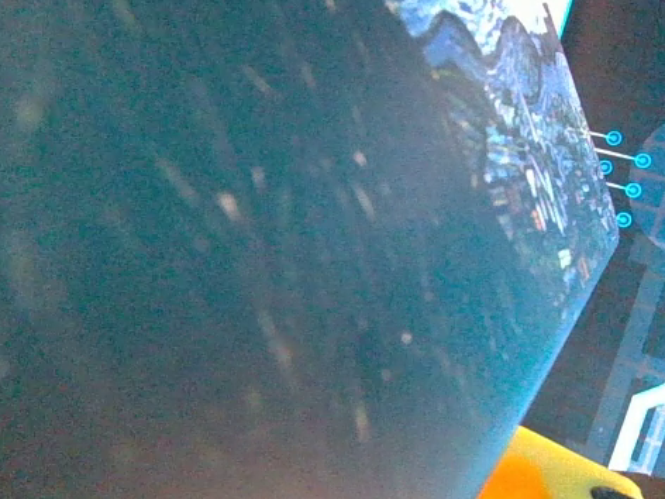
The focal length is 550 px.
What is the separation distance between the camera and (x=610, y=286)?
2.083 feet

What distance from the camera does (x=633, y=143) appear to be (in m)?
0.624

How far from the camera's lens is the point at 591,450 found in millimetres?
645

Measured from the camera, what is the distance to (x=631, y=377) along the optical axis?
624mm

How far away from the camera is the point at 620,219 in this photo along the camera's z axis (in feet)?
2.067

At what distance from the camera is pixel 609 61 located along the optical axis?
637mm

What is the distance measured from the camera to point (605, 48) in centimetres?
63.9

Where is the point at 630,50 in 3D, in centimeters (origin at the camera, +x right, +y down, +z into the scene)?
(36.0, -24.1, 62.5)

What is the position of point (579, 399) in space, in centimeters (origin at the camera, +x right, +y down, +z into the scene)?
(30.0, 18.2, 65.1)

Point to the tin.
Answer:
[204, 238]

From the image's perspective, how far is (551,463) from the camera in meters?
0.065
